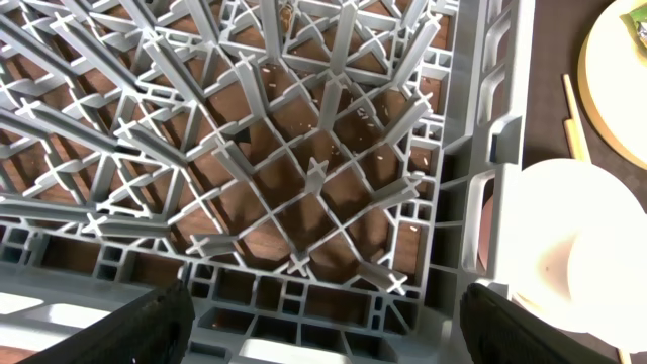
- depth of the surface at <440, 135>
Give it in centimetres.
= 27.2
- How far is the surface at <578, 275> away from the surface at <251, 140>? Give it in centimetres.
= 23.9
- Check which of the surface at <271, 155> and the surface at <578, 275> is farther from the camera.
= surface at <271, 155>
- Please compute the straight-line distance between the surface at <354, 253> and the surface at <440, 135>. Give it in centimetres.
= 11.9
